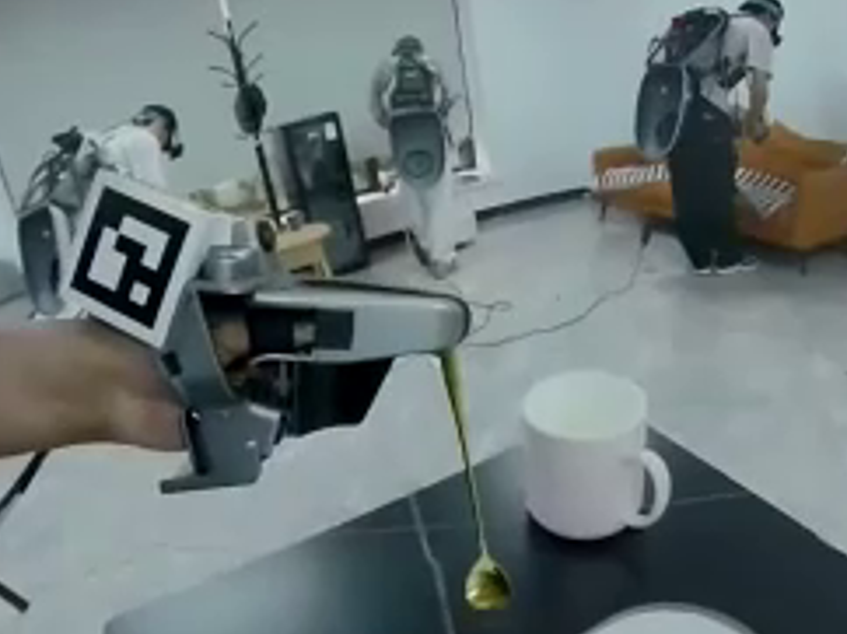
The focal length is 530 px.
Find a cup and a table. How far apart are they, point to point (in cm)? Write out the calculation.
Cup: at (586, 457), depth: about 31.7 cm
Table: at (257, 614), depth: about 33.7 cm
Difference across the image: about 24.4 cm
Depth difference = 33.7 - 31.7 = 2.0 cm
Straight-line distance = sqrt(difference across the image^2 + depth difference^2) = sqrt(24.4^2 + 2.0^2) = 24.5 cm
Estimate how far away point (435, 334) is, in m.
0.26
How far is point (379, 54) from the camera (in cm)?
342.2
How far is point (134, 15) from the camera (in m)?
2.66
